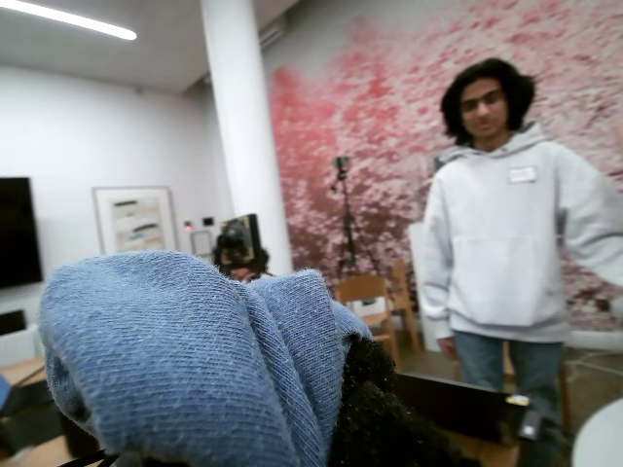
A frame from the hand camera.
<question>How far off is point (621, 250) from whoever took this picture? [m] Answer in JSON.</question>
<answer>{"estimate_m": 0.86}</answer>
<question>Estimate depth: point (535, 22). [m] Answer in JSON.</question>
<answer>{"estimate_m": 2.25}</answer>
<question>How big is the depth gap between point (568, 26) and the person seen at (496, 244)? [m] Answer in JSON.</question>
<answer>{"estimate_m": 1.17}</answer>
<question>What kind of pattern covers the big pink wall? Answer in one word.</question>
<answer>Floral</answer>
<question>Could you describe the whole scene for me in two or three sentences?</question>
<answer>This is an indoor room with white walls, a round white column and a large pink blossom mural. A person with dark hair, wearing a pale hooded sweatshirt and jeans, stands on the right near some wooden chairs and a tripod. Close to the camera is a bunched-up blue ribbed fabric next to something dark and fuzzy.</answer>
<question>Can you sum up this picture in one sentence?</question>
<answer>A blue ribbed piece of fabric fills the foreground of a room where a person in a light hoodie and jeans stands in front of a pink floral wall mural.</answer>
